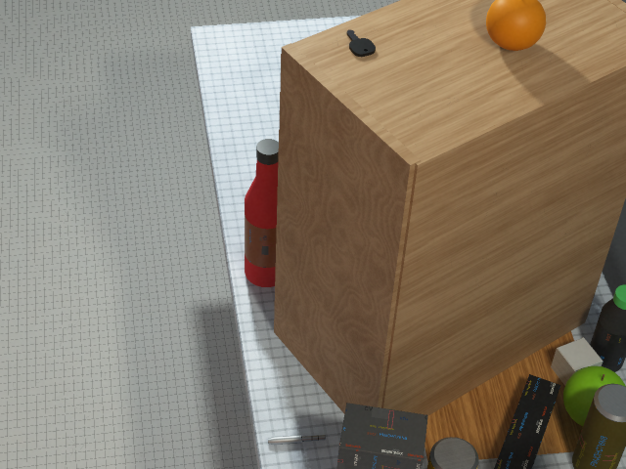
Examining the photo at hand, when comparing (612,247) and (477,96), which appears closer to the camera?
(477,96)

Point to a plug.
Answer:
(294, 439)

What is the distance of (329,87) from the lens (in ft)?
3.892

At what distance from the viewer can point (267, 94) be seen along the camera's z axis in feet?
6.249

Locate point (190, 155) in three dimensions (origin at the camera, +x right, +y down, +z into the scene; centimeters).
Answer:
(-29.7, -19.1, 287.8)

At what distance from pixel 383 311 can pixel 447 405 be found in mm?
272

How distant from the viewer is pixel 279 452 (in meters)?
1.437

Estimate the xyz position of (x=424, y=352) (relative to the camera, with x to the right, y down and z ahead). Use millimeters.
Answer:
(129, 136, 1367)

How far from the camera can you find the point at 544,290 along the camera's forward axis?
1.457 metres

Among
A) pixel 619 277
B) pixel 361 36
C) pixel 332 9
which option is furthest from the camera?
pixel 332 9

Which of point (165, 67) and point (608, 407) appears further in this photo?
point (165, 67)

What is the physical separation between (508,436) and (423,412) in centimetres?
11.0

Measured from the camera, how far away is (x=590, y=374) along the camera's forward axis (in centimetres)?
145.0

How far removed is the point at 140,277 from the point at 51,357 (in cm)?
27.7

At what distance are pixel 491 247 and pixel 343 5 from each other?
2136mm

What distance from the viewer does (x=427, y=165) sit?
1.124 meters

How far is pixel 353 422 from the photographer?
1276mm

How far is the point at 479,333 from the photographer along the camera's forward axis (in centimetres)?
142.3

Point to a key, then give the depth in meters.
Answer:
[360,45], 1.231 meters
